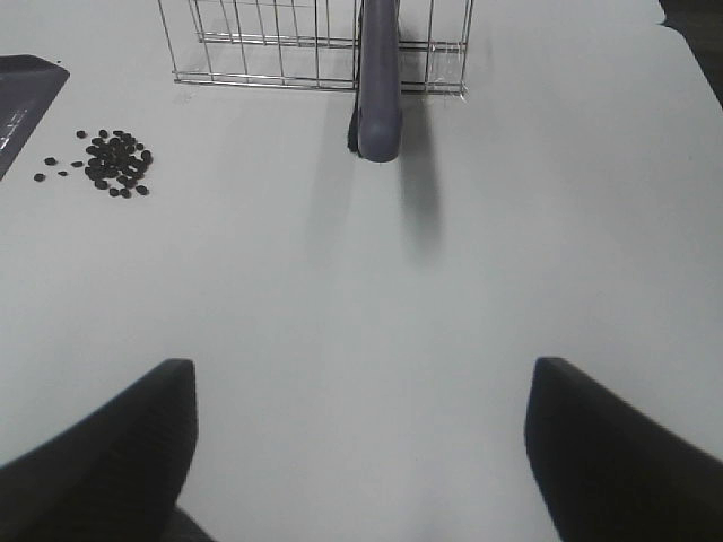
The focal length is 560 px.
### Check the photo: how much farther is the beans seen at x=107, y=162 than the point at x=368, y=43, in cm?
13

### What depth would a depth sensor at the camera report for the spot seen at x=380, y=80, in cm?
36

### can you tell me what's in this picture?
a pale tabletop with a small pile of dark bean-like bits on the left, a wire rack with a dark grey rounded bar in front of it at the top, and black gripper fingers at the bottom.

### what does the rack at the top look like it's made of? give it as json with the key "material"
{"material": "metal wire"}

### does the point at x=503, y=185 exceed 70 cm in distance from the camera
no

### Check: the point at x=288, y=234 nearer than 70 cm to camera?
yes

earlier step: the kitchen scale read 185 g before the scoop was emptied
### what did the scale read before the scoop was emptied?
the scale read 185 g.

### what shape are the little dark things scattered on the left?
small and oval

